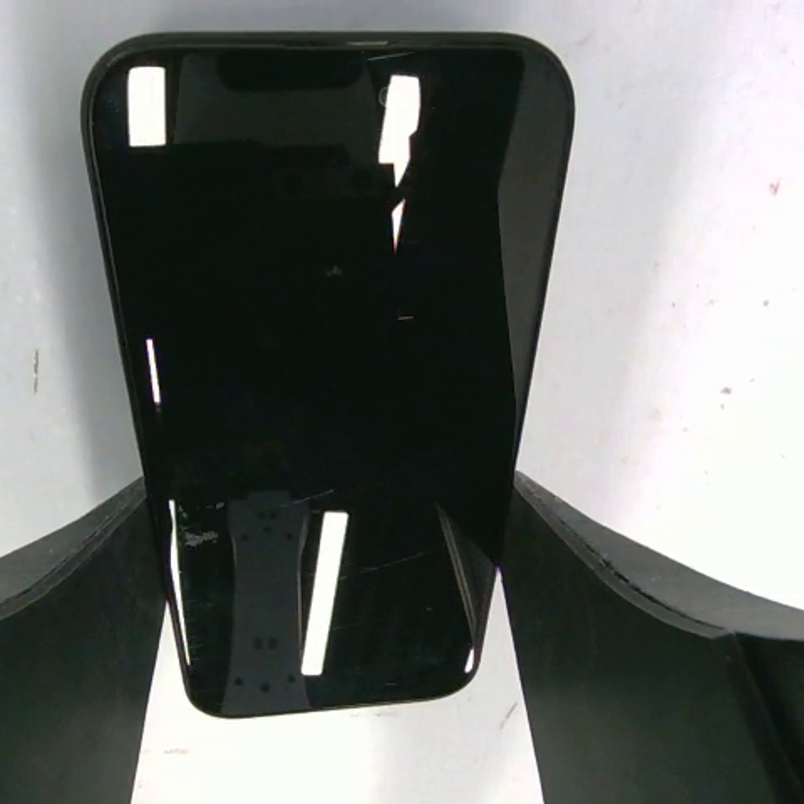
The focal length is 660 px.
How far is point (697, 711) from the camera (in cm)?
6.3
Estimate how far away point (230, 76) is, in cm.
9.4
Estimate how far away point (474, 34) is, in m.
0.105
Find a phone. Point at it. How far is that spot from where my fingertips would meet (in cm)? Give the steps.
Where the fingertips would meet: at (335, 481), depth ≈ 14.9 cm
Phone: at (325, 335), depth ≈ 11.3 cm
Ahead = object depth − fingertip depth = 11.3 − 14.9 = -3.6 cm
Right of the fingertips ≈ -0.1 cm
Down from the fingertips ≈ -2.9 cm
Distance = √(ahead² + right² + down²) = √((-3.6)² + (-0.1)² + (-2.9)²) = 4.6 cm
